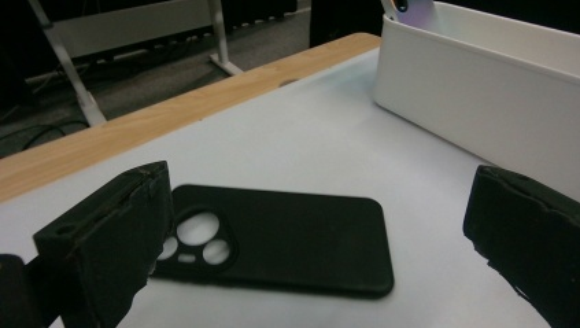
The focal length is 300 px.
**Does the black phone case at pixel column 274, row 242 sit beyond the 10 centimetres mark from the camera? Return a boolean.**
True

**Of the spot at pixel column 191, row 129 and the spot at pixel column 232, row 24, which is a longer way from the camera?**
The spot at pixel column 232, row 24.

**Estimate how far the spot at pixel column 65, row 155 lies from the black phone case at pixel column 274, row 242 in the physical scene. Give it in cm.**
24.8 centimetres.

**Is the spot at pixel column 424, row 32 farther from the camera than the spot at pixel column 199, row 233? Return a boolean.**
True

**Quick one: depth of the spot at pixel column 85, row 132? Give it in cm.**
33.2 centimetres.

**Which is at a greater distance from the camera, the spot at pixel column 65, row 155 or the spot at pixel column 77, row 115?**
The spot at pixel column 77, row 115.

